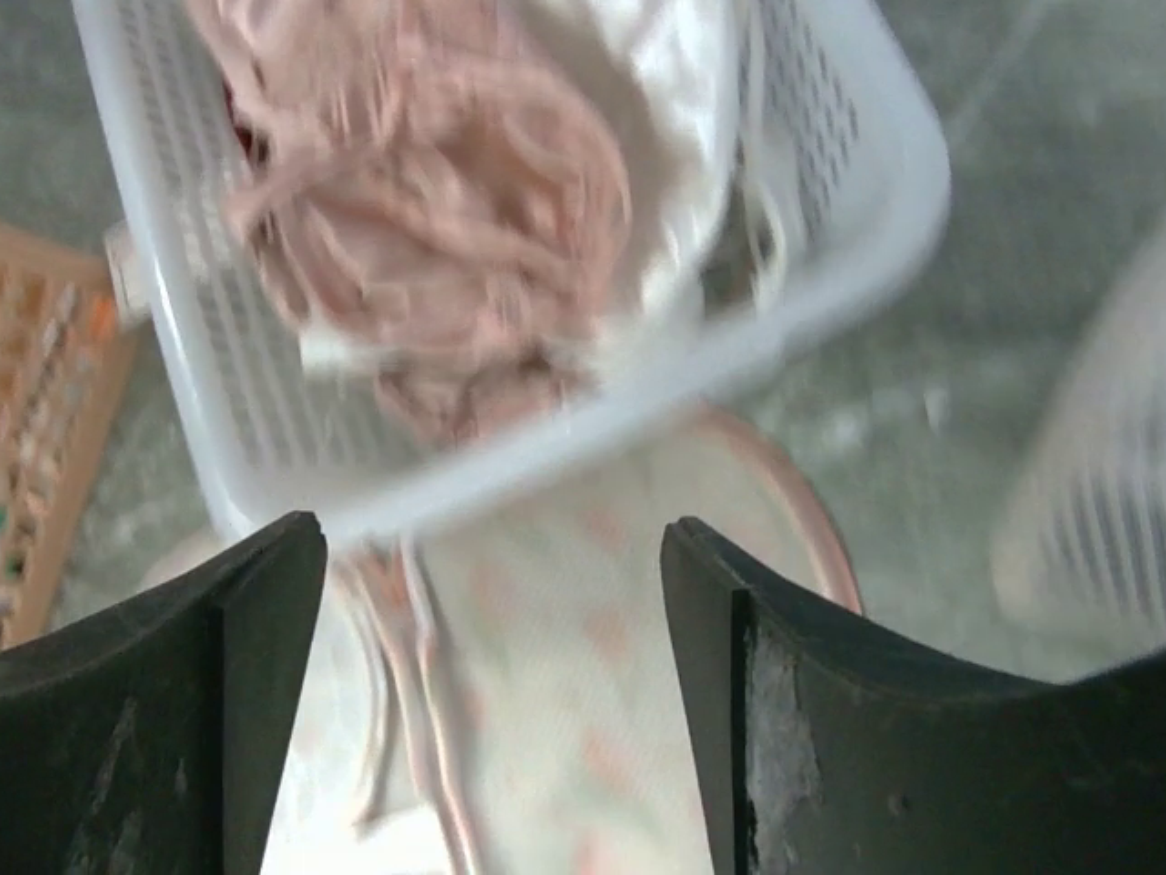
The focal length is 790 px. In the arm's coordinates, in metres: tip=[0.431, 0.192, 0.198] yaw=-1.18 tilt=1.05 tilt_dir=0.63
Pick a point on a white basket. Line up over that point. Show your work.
White basket: pixel (290, 438)
Where the gripper would land: (692, 537)
Offset right in the picture ≈ -0.151 m
Offset up in the picture ≈ 0.041 m
Picture right, in the arm's axes = (cos(yaw), sin(yaw)) = (cos(-1.18), sin(-1.18)) = (0.381, -0.925)
Picture up, in the arm's axes = (-sin(yaw), cos(yaw)) = (0.925, 0.381)
Move = offset right × picture right + offset up × picture up = -0.151 × (0.381, -0.925) + 0.041 × (0.925, 0.381) = (-0.020, 0.155) m
Goal = tip + move = (0.431, 0.192) + (-0.020, 0.155) = (0.411, 0.347) m
Length of the move = √((-0.020)² + 0.155²) = 0.156 m
Lined up already (within 0.02 m)? 0.156 ≥ 0.02, so no
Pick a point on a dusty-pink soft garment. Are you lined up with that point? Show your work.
Dusty-pink soft garment: pixel (430, 210)
Where the gripper would land: (692, 537)
Offset right in the picture ≈ -0.071 m
Offset up in the picture ≈ 0.116 m
Picture right, in the arm's axes = (cos(yaw), sin(yaw)) = (cos(-1.18), sin(-1.18)) = (0.381, -0.925)
Picture up, in the arm's axes = (-sin(yaw), cos(yaw)) = (0.925, 0.381)
Move = offset right × picture right + offset up × picture up = -0.071 × (0.381, -0.925) + 0.116 × (0.925, 0.381) = (0.080, 0.110) m
Goal = tip + move = (0.431, 0.192) + (0.080, 0.110) = (0.511, 0.302) m
Length of the move = √(0.080² + 0.110²) = 0.136 m
Lined up (within 0.02 m)? 0.136 ≥ 0.02, so no
